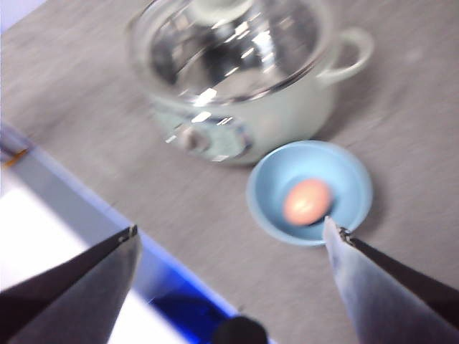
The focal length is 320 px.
(1) What distance is the egg at [308, 201] from the robot's fingertips, in centimetres? Tell me briefly.
Solution: Estimated at 23.0 cm.
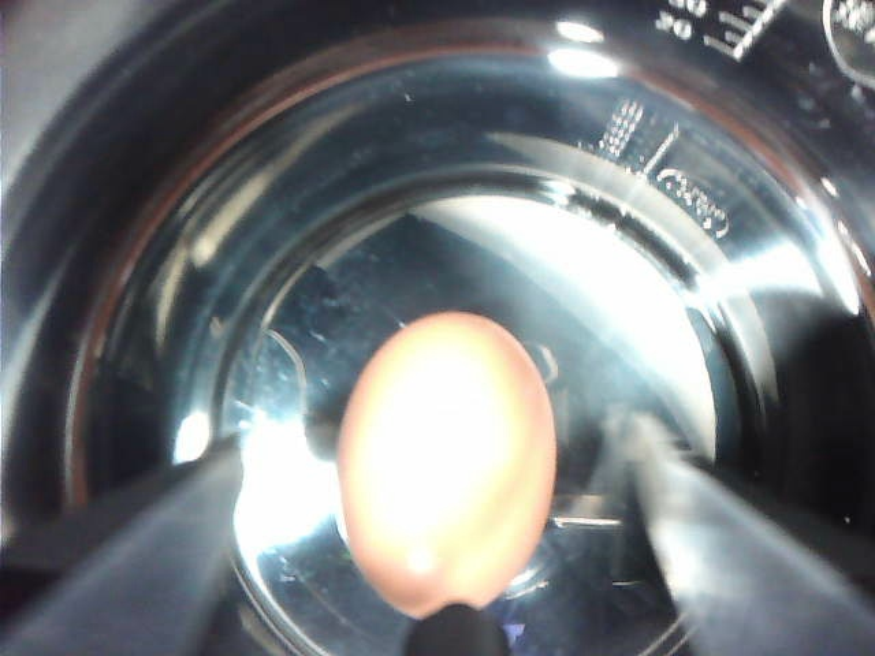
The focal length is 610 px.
(2) What distance is the egg at [447, 458] from the robot's fingertips, in centimetres? Tell me briefly.
Solution: Estimated at 3.3 cm.
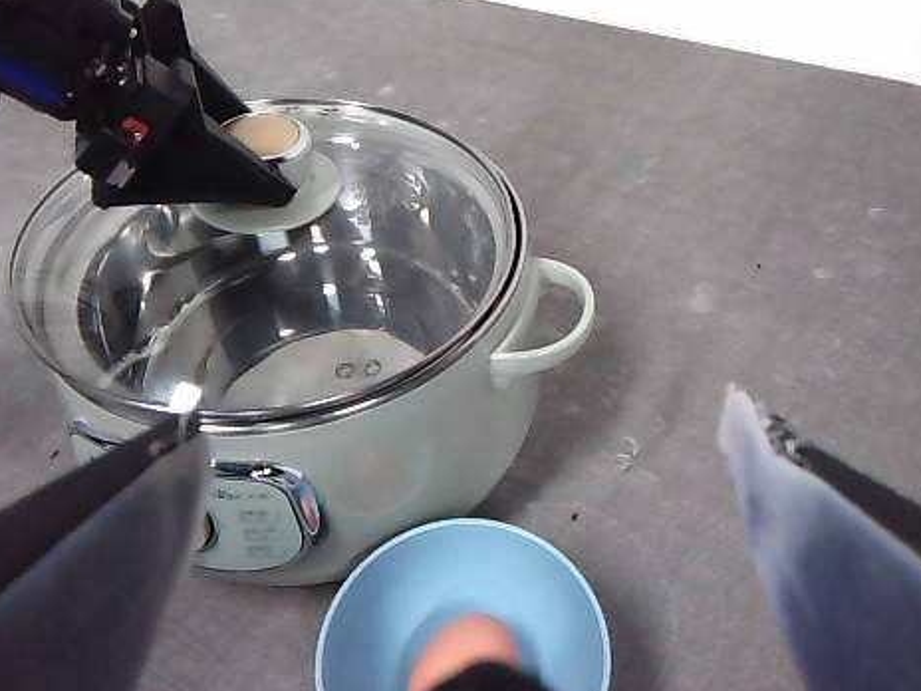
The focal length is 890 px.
(3) What distance is the egg at [453, 648] from the robot's fingertips, in centimetres? Tell me briefly.
Solution: Estimated at 28.7 cm.
